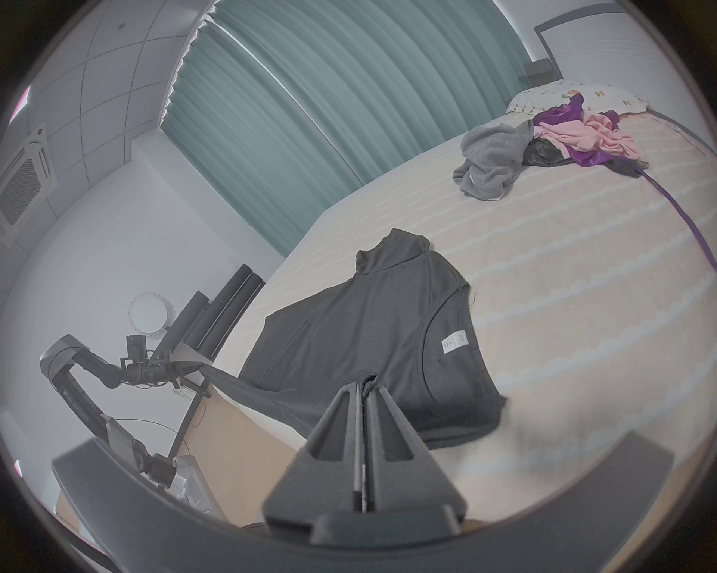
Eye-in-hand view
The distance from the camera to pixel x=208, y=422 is 1390 mm.
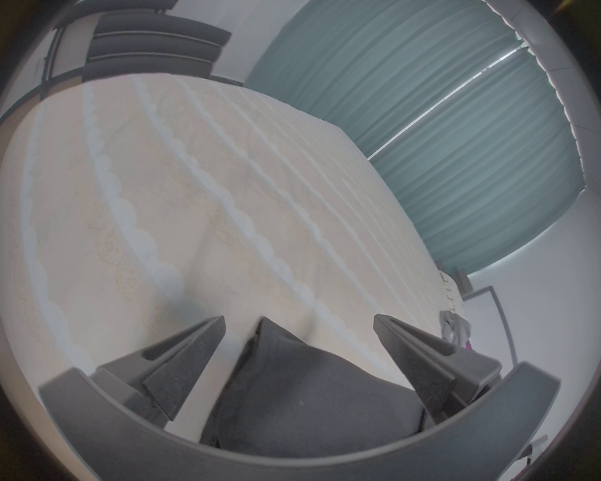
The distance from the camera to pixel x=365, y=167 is 779 mm.
